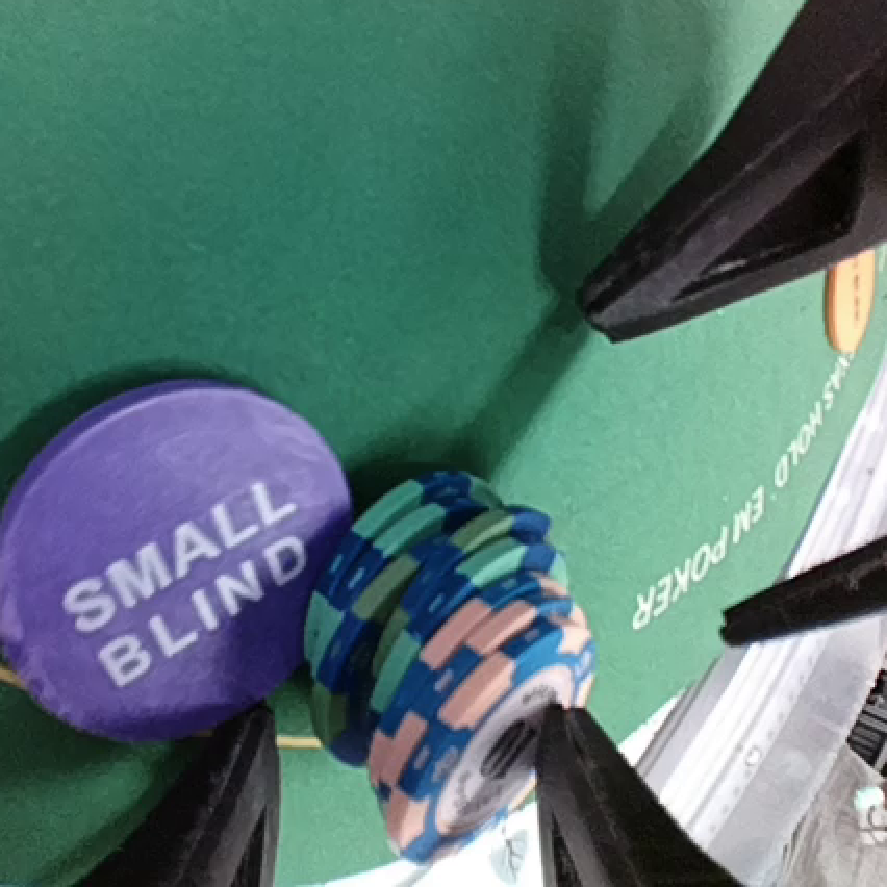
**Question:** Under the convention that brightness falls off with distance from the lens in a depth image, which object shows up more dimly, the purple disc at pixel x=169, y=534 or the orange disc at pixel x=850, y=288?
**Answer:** the orange disc

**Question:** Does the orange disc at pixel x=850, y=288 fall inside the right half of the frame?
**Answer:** yes

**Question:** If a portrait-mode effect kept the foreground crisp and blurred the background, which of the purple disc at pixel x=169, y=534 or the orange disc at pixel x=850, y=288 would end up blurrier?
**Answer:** the orange disc

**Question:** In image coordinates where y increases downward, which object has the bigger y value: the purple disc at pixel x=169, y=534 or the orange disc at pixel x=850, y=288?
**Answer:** the purple disc

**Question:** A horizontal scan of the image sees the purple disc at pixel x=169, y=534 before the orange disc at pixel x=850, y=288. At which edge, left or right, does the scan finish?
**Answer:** right

